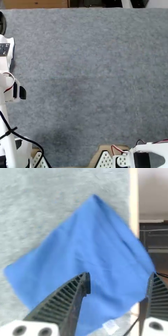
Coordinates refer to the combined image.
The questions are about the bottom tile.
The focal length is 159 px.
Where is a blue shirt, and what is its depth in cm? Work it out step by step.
Pixel: (90, 259)
Edges: (50, 233), (119, 317)
Apparent size = √((119 - 50)² + (317 - 233)²) = 109 px
Physical size ≈ 16.5 cm
Depth = focal length × physical size / apparent size = 159 × 16.5 / 109 = 24.1 cm
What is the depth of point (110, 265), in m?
0.244
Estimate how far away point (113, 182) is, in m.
0.244
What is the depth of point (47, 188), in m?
0.257
